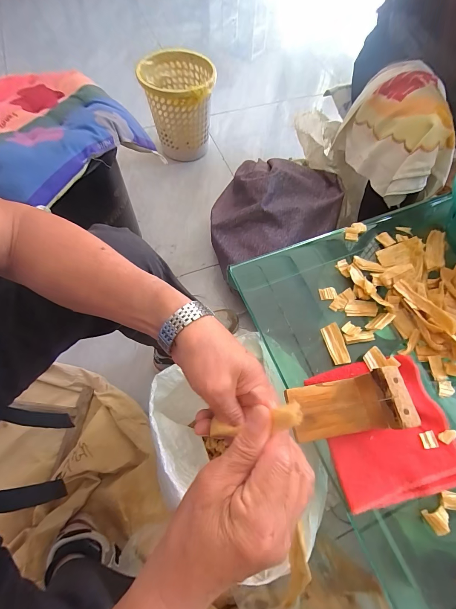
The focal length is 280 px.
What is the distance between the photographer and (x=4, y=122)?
57.0 cm

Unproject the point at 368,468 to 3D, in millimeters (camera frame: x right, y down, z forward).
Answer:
(161, 187, 307)

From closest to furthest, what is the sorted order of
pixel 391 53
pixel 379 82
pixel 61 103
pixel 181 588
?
pixel 181 588, pixel 61 103, pixel 379 82, pixel 391 53

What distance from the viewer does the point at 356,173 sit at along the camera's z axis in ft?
2.53

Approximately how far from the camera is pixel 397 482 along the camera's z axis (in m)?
0.30

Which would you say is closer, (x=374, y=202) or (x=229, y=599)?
(x=229, y=599)

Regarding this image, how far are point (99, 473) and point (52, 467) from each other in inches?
4.95

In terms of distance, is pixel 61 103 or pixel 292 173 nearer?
pixel 61 103

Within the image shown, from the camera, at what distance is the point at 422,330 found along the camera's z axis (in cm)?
37.5

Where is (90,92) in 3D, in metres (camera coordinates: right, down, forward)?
(-0.299, -0.460, 0.618)

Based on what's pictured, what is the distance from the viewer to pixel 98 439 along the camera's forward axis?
0.64 metres

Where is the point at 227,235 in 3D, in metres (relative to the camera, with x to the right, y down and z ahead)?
(0.000, -0.195, 0.786)

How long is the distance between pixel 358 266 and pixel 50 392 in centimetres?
79.9

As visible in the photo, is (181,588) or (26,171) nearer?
(181,588)

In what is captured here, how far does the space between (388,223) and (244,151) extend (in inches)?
36.69

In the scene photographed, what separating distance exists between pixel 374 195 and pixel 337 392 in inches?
25.06

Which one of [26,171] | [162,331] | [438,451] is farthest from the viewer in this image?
[26,171]

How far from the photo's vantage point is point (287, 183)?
0.74 meters

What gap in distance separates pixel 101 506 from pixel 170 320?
2.035 feet

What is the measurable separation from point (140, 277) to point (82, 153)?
1.364 feet

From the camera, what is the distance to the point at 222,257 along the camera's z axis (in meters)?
0.79

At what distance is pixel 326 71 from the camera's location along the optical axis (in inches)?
67.23

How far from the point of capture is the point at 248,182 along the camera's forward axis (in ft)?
2.52
